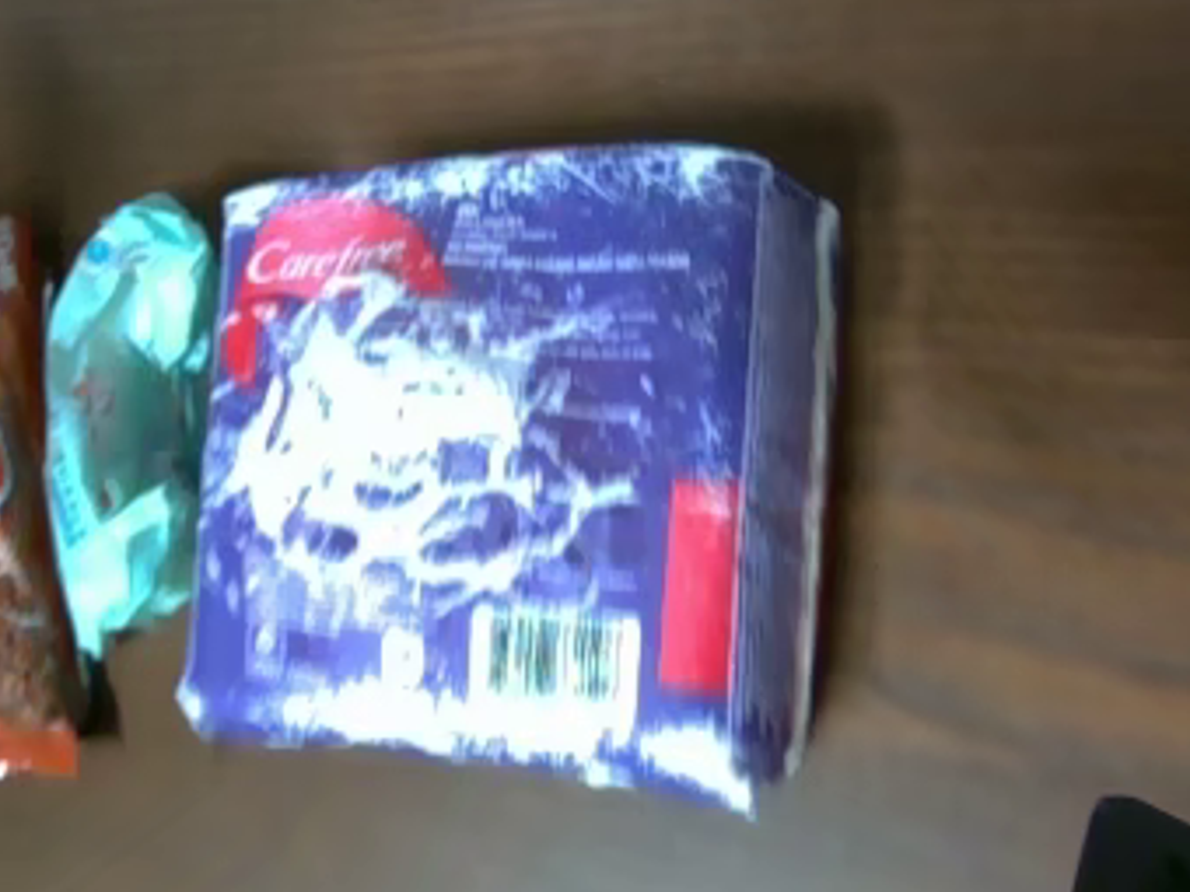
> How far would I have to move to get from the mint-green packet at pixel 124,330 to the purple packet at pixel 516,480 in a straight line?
About 13.4 cm.
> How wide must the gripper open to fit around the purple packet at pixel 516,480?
About 12.9 cm.
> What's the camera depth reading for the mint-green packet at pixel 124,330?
About 29.1 cm.
